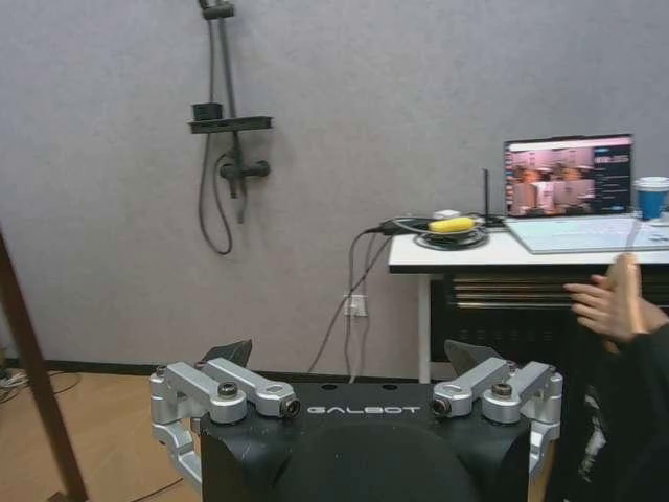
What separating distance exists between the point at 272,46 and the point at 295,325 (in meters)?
1.082

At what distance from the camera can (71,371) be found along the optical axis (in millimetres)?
2069

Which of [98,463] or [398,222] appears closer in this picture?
[398,222]

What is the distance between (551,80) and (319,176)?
0.825m

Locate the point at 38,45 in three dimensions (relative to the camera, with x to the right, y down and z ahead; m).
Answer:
(-1.148, -0.821, 1.600)

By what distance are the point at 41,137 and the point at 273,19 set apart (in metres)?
1.125

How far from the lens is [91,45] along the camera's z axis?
5.104ft

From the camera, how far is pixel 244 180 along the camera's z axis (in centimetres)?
153.8

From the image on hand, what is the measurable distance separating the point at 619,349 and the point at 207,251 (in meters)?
1.475

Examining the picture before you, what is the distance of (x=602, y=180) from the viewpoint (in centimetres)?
117.9

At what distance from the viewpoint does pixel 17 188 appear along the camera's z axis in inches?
71.95

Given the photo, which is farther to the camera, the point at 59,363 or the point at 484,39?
the point at 59,363

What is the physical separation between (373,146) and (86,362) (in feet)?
5.807

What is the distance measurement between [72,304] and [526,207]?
201.1 cm

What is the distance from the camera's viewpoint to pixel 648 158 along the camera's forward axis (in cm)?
130.3

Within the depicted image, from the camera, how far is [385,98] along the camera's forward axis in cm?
140.7

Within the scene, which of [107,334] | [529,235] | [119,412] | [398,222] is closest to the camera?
[529,235]

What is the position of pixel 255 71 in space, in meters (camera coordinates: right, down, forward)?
(-0.266, -0.654, 1.464)

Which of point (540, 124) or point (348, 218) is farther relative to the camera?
point (348, 218)

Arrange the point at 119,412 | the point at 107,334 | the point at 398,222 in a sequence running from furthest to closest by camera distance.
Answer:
the point at 107,334 → the point at 119,412 → the point at 398,222

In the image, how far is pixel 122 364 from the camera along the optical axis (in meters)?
2.001

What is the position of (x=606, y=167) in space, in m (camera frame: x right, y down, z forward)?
(0.804, -0.249, 1.175)

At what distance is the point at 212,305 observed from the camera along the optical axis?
1.797 m
